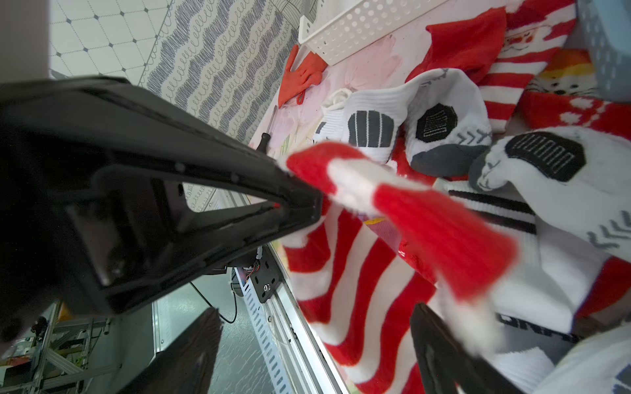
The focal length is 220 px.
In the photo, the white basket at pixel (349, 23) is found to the right of the gripper.
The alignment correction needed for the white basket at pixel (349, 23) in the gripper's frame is 57 millimeters right and 157 millimeters up.
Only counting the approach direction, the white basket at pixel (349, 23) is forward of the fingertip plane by 377 millimeters.
